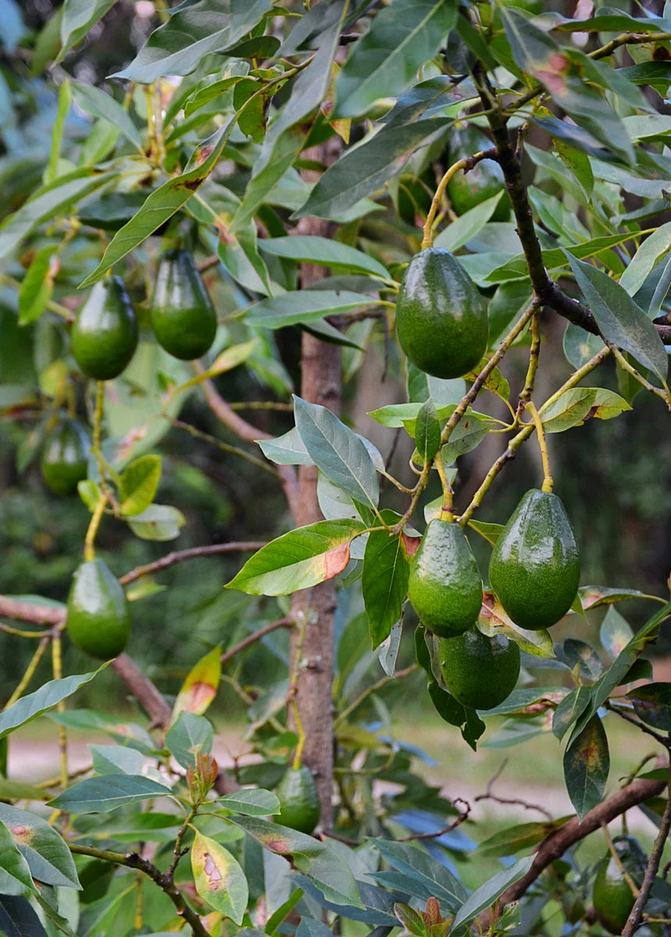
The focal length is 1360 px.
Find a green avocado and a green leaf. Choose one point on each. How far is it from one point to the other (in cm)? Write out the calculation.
Green avocado: pixel (536, 563), depth ≈ 112.3 cm
Green leaf: pixel (163, 202), depth ≈ 114.8 cm
Gap across the image ≈ 43.4 cm
Depth gap = 114.8 - 112.3 = 2.5 cm
Distance = √(gap across the image² + depth gap²) = √(43.4² + 2.5²) = 43.5 cm
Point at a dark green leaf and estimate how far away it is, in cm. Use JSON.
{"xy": [369, 168], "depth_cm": 106.0}
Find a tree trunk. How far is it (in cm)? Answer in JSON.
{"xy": [310, 511], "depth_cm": 189.2}
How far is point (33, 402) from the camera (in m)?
2.325
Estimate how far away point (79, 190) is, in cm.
165.1
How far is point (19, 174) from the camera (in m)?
2.593
